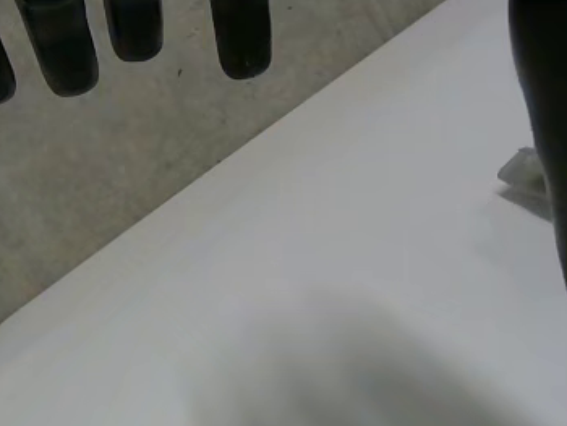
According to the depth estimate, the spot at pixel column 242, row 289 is 387 mm from the camera.
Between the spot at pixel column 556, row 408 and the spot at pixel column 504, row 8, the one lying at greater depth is the spot at pixel column 504, row 8.
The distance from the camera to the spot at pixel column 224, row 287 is 401 mm.
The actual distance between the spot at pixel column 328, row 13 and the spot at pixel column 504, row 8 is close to 185 mm.
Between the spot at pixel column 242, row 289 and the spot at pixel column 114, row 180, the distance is 321 mm.
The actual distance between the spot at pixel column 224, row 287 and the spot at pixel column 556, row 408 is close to 242 mm.
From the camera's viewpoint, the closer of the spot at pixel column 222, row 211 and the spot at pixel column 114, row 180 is the spot at pixel column 222, row 211.
